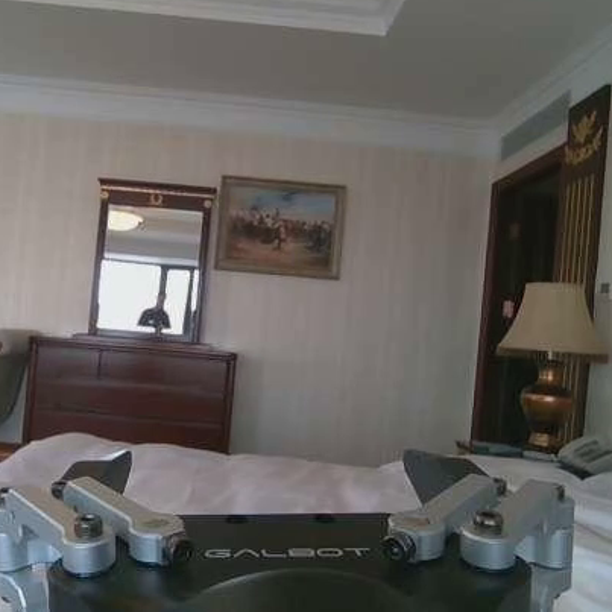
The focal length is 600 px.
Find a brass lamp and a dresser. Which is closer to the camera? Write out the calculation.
Brass lamp: pixel (553, 324), depth ≈ 244.4 cm
Dresser: pixel (137, 392), depth ≈ 328.2 cm
Compare the depths: 244.4 < 328.2
Closer: brass lamp
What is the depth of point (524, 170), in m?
3.33
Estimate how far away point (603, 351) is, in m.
2.42
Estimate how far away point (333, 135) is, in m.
3.80
